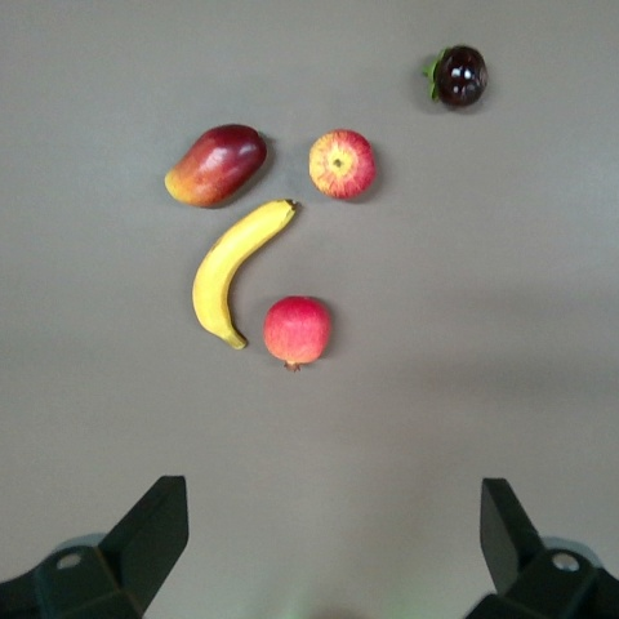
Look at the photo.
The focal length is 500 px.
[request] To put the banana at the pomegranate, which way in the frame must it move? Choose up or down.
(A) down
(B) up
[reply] A
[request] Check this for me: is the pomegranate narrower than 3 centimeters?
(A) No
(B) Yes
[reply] A
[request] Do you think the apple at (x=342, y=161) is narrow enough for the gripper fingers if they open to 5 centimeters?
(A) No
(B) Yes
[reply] A
